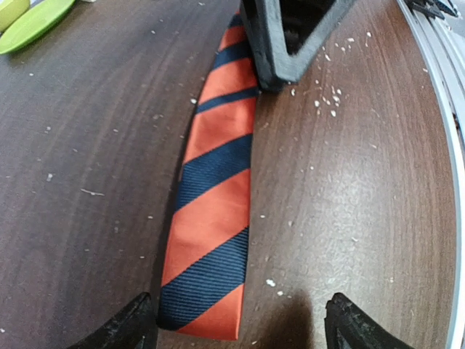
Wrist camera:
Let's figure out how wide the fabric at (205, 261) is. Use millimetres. Approximately 34 mm.
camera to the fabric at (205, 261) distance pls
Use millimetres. Approximately 96 mm.
